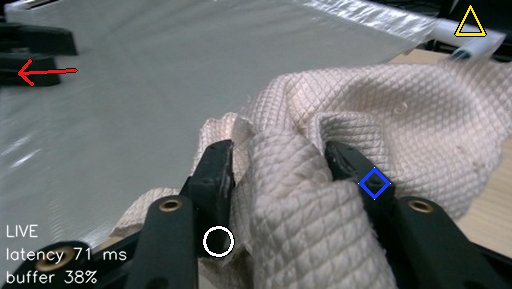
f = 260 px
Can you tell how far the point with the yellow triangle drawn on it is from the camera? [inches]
35.1
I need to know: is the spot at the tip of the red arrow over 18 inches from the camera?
No
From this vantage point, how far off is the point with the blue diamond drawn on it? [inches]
2.6
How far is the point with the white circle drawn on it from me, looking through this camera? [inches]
2.7
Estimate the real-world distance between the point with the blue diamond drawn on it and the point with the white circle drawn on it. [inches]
1.7
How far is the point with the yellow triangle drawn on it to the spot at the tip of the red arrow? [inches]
47.4
